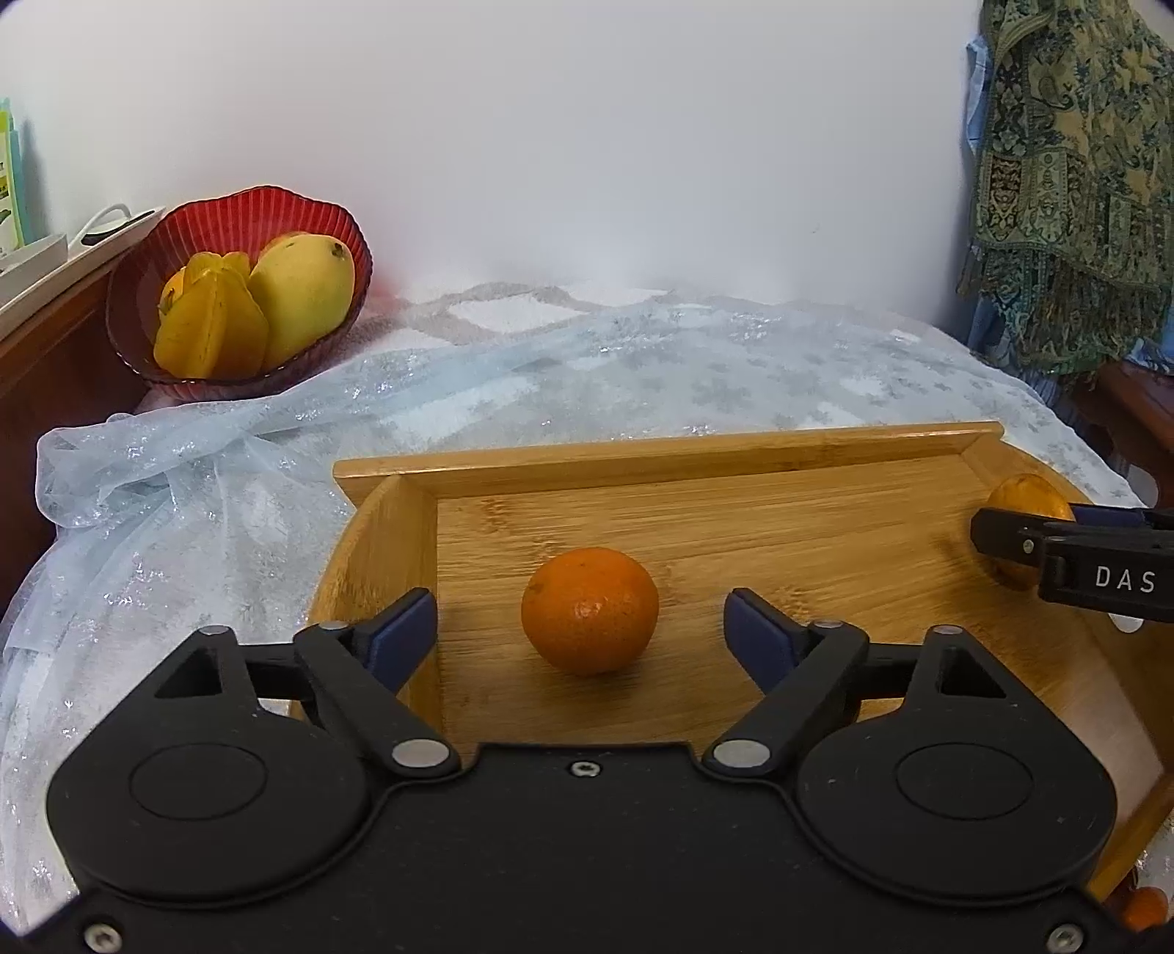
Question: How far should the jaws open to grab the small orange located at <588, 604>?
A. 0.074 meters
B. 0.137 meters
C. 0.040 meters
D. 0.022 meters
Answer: C.

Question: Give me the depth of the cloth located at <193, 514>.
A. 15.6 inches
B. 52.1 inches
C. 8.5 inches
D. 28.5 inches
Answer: C.

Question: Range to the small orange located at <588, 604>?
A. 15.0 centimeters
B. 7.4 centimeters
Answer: A.

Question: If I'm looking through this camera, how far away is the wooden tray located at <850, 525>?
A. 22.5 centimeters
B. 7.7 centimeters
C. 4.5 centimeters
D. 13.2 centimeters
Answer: A.

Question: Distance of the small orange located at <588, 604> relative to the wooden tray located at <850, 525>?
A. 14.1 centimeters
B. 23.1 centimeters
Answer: A.

